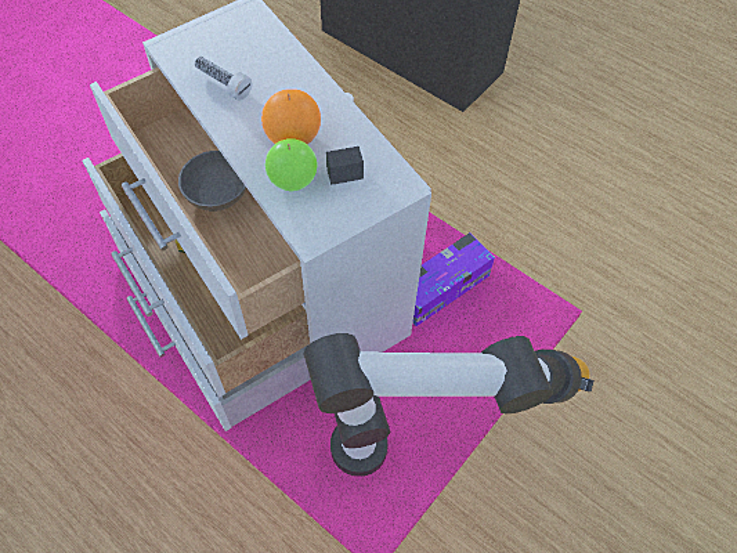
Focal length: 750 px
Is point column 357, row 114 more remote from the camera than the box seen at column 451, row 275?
nope
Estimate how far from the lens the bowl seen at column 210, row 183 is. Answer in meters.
approximately 1.21 meters
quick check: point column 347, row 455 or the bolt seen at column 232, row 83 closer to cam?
the bolt seen at column 232, row 83
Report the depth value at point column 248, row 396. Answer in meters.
approximately 1.25 meters
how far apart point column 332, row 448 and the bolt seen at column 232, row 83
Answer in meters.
approximately 0.62 meters
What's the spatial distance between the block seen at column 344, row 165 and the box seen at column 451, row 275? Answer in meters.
approximately 0.46 meters
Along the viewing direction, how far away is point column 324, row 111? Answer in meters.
approximately 1.11 meters
